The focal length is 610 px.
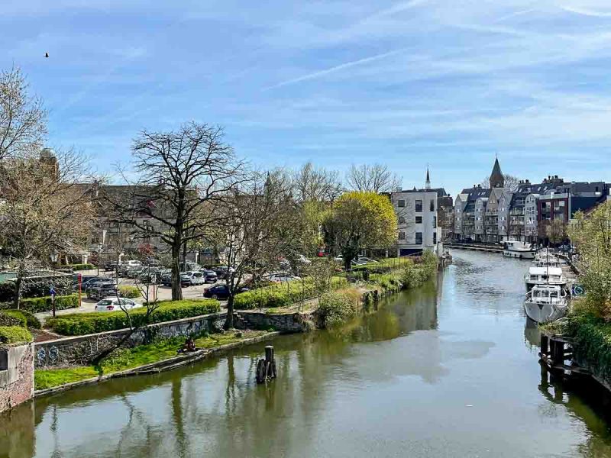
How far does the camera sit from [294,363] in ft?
93.9

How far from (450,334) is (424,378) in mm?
10145

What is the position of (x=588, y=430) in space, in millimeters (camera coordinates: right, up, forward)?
(9469, -6760, 20312)

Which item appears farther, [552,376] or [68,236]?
[68,236]

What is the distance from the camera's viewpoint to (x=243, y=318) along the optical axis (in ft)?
115

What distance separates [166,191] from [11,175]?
8709 millimetres

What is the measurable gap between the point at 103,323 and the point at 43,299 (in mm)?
8952

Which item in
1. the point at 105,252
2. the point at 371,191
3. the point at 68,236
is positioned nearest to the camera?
the point at 68,236

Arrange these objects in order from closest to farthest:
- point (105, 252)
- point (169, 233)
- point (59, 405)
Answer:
point (59, 405), point (169, 233), point (105, 252)

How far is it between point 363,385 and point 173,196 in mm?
17136

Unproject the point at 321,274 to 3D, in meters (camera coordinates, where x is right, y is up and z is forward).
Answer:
(1.01, -2.92, 39.06)

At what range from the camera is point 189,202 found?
38.1 metres

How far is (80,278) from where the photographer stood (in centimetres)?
3688

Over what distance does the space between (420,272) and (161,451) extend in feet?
150

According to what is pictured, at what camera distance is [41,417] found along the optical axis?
68.0 ft

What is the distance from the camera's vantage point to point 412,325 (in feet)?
127

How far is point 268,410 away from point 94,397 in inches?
263

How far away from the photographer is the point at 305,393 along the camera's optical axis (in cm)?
2386

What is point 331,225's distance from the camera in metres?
63.0

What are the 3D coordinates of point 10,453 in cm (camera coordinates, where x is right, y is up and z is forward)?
(-889, -675, 1828)

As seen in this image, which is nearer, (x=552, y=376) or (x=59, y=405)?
(x=59, y=405)

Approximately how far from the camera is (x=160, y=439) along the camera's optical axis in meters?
19.3

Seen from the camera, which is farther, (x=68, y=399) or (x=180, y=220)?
(x=180, y=220)
